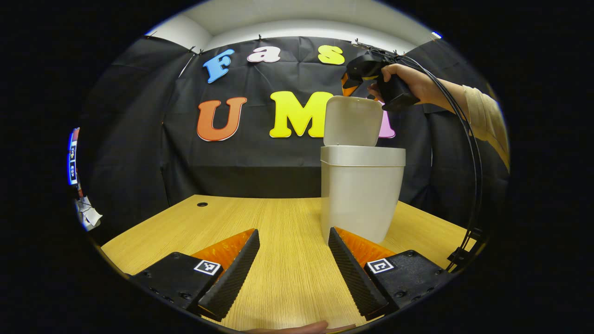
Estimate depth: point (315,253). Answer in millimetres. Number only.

305

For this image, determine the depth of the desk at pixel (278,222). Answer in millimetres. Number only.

463

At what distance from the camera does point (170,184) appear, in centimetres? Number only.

63.6

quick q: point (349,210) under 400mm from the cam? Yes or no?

yes

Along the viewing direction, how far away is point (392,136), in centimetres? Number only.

70.0

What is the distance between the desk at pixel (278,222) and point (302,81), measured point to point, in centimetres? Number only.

81.4

